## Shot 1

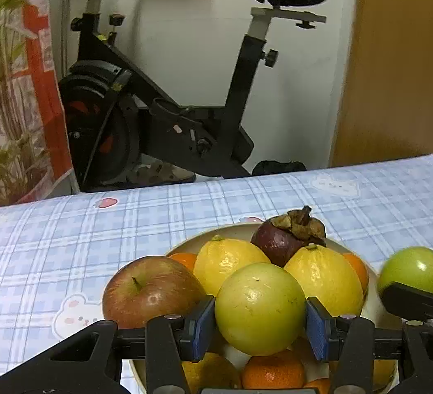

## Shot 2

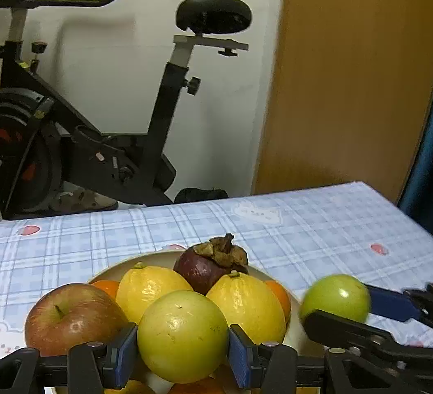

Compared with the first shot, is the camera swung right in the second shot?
yes
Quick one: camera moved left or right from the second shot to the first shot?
left
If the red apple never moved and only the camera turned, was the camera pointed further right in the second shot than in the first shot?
yes
